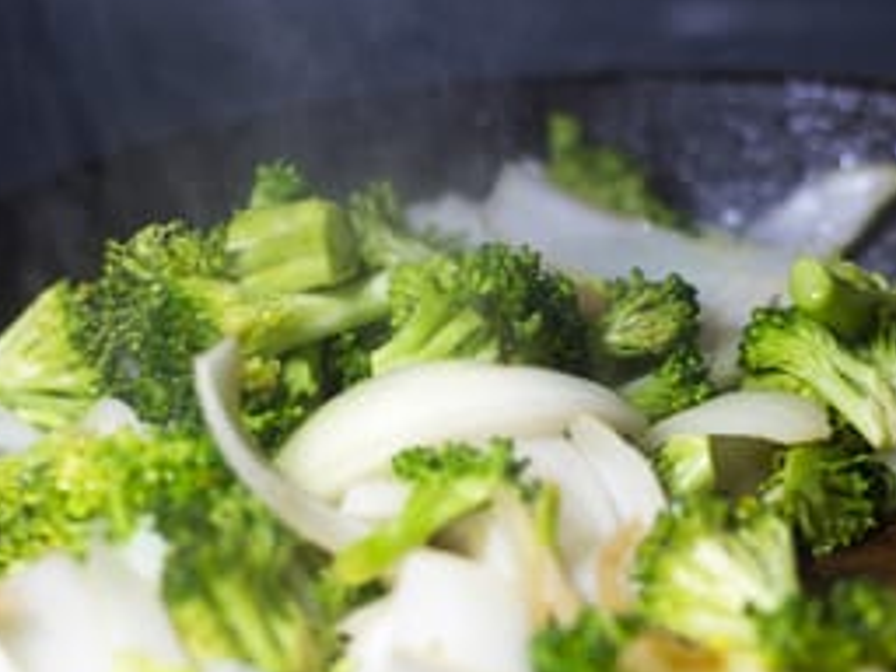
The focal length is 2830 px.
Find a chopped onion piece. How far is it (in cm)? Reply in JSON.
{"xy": [439, 418], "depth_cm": 44.8}
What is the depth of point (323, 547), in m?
0.431
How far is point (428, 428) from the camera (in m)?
0.446
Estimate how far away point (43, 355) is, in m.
0.490
